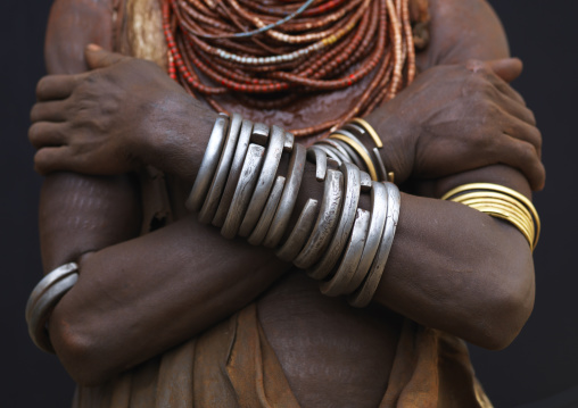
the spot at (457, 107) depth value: 99.6 cm
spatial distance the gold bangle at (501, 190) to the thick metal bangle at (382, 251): 10.9 cm
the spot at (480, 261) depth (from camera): 93.8 cm
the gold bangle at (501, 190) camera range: 96.8 cm
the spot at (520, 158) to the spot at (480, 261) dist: 9.6 cm
